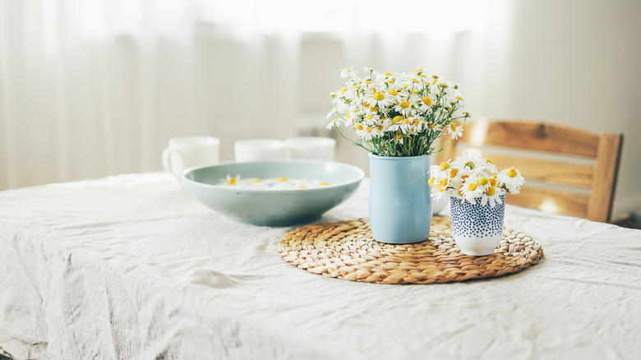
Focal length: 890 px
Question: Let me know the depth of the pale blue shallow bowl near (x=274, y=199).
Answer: It's 136.0 cm away.

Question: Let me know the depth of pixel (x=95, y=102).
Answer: It's 223.7 cm away.

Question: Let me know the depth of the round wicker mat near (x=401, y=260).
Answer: It's 122.1 cm away.

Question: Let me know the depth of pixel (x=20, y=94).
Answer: It's 208.4 cm away.

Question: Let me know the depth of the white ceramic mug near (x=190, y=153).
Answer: It's 159.1 cm away.

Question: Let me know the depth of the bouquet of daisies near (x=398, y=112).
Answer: It's 124.0 cm away.

